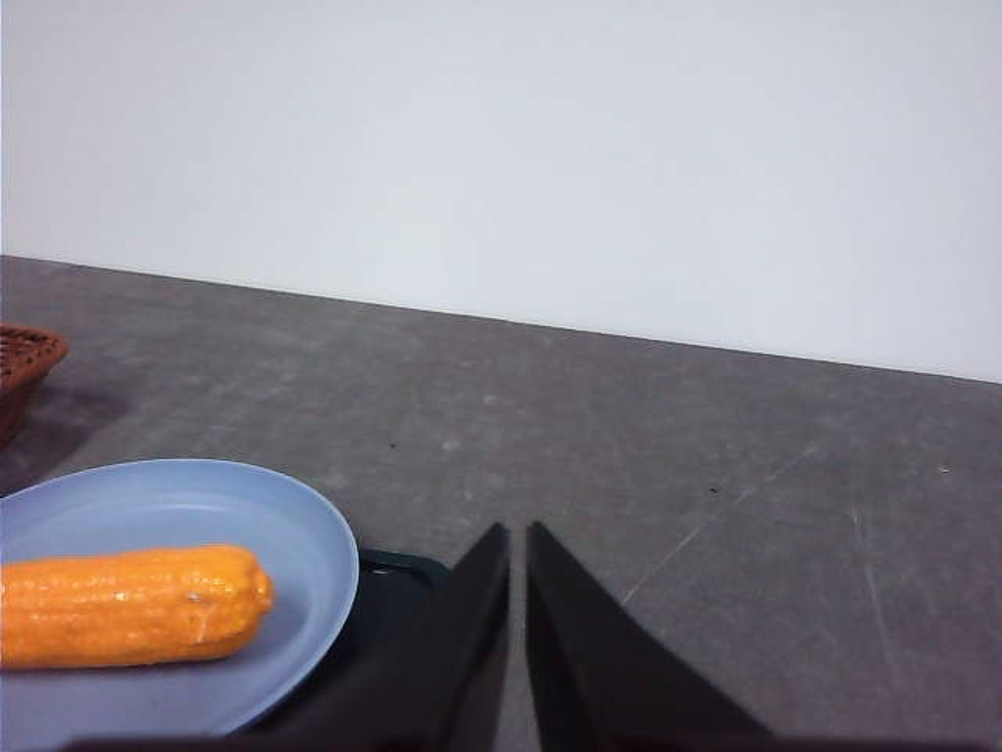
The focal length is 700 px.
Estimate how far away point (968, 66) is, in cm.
61.5
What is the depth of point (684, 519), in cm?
45.5
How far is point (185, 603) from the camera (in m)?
0.282
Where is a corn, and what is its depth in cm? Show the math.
Location: (126, 607)
Opposite edges: (133, 551), (139, 664)
Size in pixels = sqrt((139 - 133)^2 + (664 - 551)^2) = 113 px
Physical size ≈ 4.5 cm
Depth = focal length * physical size / size in pixels = 700 * 4.5 / 113 = 27.9 cm
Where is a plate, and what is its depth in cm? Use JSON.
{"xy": [235, 509], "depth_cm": 39.0}
